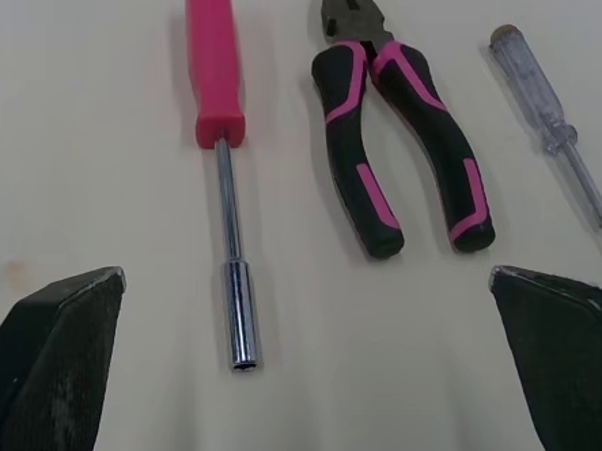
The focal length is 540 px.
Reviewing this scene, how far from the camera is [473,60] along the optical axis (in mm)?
259

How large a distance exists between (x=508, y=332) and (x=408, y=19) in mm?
212

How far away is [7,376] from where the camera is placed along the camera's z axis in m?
0.059

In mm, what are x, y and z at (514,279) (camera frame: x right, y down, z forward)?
(38, 10, 97)

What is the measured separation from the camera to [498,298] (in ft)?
0.337

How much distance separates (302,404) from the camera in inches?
6.25

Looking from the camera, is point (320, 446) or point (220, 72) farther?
point (220, 72)

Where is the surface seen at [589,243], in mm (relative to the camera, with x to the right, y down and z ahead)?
(106, 7, 204)

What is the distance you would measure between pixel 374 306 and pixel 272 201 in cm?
5.4

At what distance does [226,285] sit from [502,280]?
0.092 meters

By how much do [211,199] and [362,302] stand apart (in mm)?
65

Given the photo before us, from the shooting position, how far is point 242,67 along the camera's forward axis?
0.775 feet

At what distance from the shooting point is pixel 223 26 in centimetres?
21.4

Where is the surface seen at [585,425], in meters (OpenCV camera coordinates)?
(0.040, 0.028, 0.077)

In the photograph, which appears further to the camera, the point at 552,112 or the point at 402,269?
the point at 552,112

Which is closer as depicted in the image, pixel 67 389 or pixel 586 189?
pixel 67 389

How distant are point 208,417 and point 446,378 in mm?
74

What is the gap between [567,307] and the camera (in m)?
0.081

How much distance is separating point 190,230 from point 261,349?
0.050 meters

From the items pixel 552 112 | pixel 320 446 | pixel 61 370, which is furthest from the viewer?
pixel 552 112

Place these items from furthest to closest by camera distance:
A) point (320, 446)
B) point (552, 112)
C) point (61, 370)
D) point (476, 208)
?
point (552, 112)
point (476, 208)
point (320, 446)
point (61, 370)

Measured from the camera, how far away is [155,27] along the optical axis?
24.3cm

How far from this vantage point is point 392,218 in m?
0.179
